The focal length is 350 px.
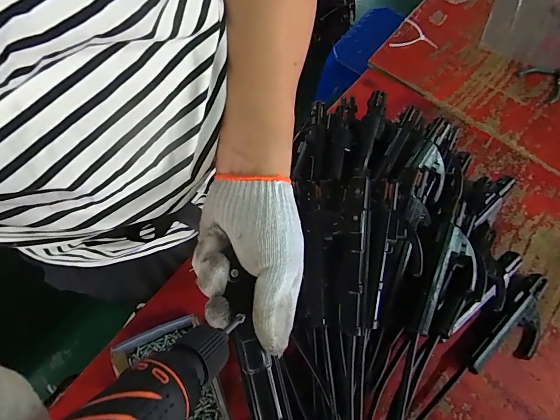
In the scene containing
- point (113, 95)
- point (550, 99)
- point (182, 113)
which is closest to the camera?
point (113, 95)

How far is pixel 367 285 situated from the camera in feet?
1.446

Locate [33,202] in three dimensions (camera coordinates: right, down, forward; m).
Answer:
(-0.172, -0.005, 0.243)

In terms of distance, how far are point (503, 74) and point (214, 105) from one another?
74.6 centimetres

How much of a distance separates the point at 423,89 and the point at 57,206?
2.342ft

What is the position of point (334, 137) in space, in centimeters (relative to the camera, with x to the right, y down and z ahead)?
(9.1, -12.2, 58.3)

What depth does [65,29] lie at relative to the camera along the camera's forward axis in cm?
16.9

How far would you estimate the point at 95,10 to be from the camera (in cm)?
17.1

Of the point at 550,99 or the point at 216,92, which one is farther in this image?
the point at 550,99

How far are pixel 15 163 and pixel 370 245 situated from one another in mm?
368

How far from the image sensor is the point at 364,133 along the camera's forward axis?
576mm

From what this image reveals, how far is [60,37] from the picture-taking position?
0.170 metres

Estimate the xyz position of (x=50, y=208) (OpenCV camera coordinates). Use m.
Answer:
(-0.167, -0.001, 0.253)

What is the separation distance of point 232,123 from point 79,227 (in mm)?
146

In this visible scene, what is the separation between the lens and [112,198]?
271 millimetres

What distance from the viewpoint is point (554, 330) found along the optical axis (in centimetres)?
53.9

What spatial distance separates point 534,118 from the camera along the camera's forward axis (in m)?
0.721

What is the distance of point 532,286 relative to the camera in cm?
54.4

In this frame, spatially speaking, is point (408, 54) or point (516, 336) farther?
point (408, 54)

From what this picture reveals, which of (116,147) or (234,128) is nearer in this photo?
(116,147)

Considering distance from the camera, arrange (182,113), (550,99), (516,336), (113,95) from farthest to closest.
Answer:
(550,99) → (516,336) → (182,113) → (113,95)

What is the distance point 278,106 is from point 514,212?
55.2 centimetres

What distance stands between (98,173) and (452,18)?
2.958 ft
